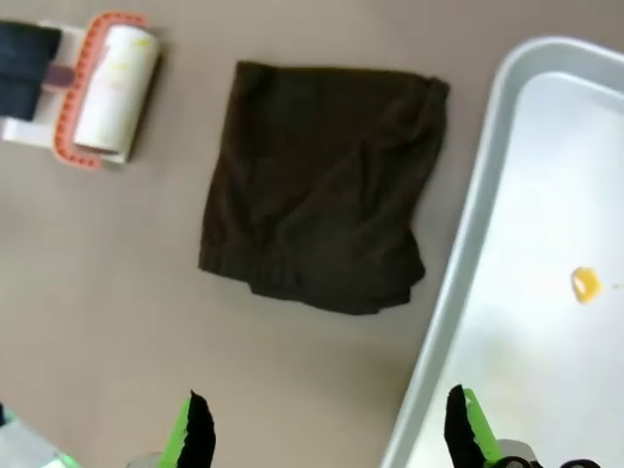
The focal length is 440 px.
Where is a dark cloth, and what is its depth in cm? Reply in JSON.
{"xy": [316, 201], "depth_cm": 28.3}
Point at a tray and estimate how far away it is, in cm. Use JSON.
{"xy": [598, 170], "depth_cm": 23.3}
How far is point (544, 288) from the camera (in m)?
0.248
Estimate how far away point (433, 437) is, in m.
0.271
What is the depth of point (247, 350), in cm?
32.1
